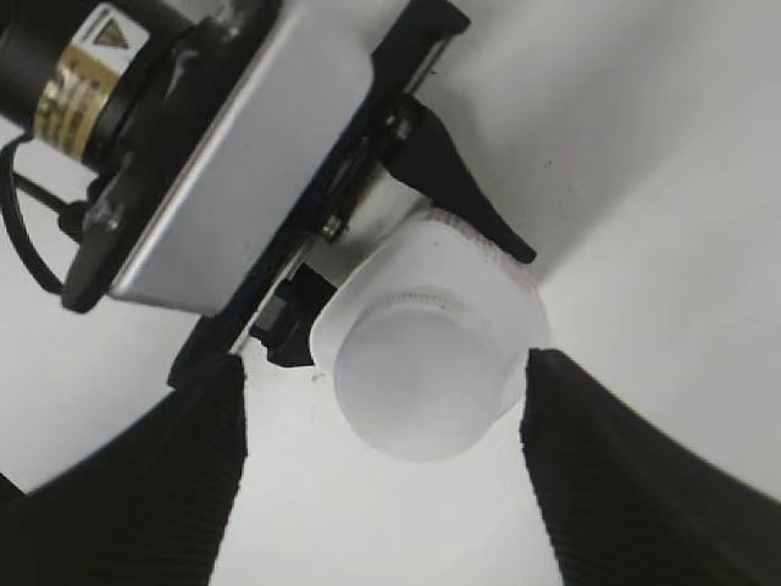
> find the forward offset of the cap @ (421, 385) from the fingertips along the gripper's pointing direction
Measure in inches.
The cap @ (421, 385) is 0.4 inches ahead.
